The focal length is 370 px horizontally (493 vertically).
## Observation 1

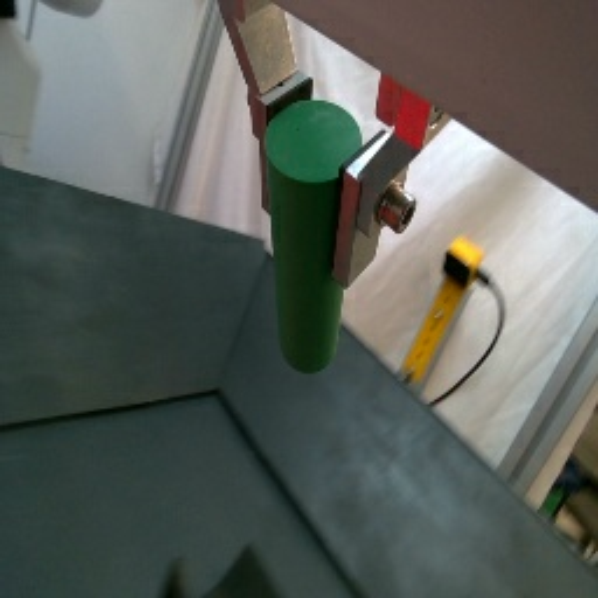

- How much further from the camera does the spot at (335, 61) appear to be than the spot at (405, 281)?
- About 4.9 inches
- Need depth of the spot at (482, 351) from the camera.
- About 22.4 inches
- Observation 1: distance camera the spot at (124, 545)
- About 13.4 inches
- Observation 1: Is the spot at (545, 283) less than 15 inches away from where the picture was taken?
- No
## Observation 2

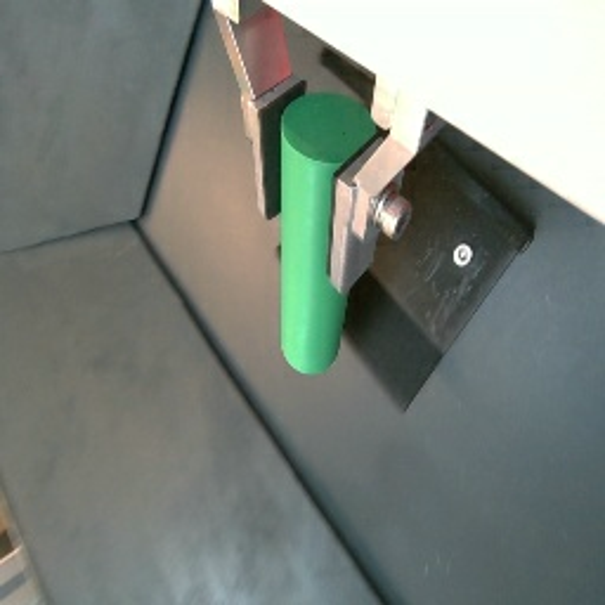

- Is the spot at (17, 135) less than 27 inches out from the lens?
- Yes
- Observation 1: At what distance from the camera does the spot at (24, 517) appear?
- About 12.5 inches
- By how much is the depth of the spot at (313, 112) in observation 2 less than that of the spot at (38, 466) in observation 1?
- 8.9 inches
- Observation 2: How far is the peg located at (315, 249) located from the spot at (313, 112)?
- About 1.4 inches
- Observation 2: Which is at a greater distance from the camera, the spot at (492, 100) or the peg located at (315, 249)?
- The peg located at (315, 249)
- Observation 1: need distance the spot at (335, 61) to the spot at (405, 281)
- About 15.1 inches
